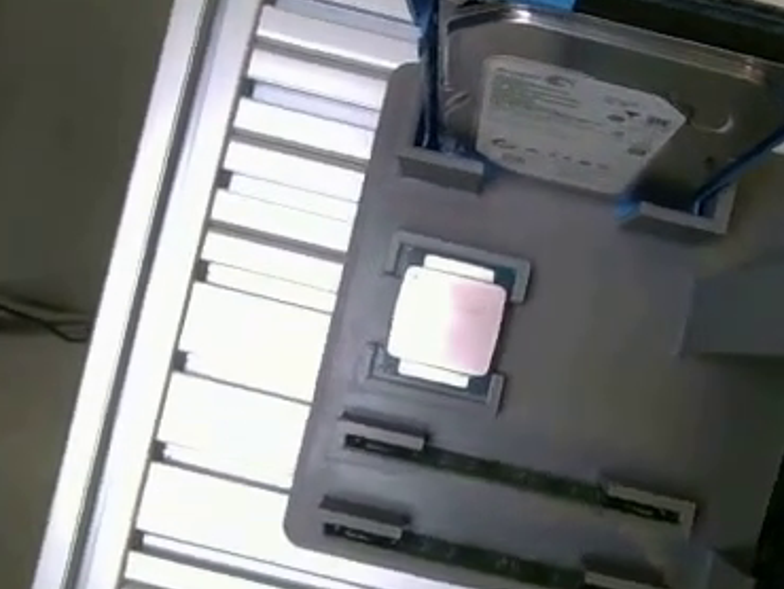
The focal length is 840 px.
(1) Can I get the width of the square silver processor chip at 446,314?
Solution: 0.042 metres
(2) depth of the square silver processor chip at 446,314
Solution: 0.334 metres
